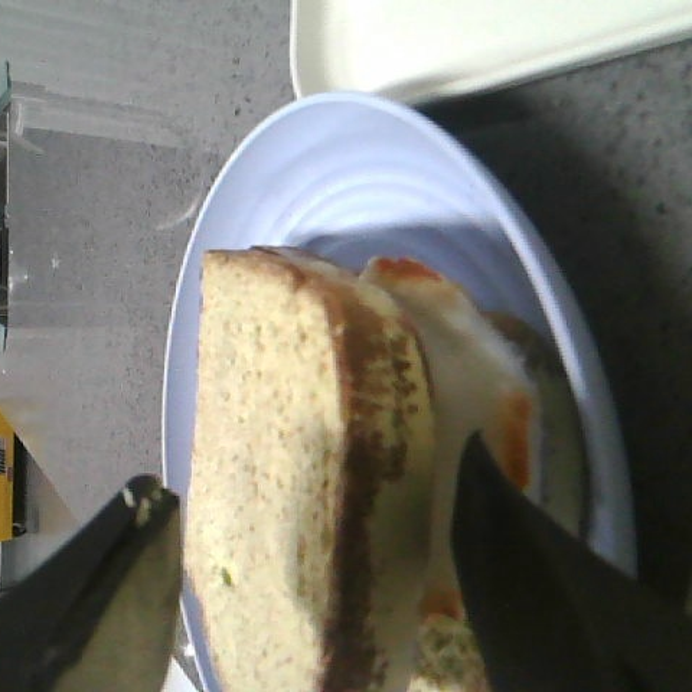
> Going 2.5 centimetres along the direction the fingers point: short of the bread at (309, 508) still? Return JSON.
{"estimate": false}
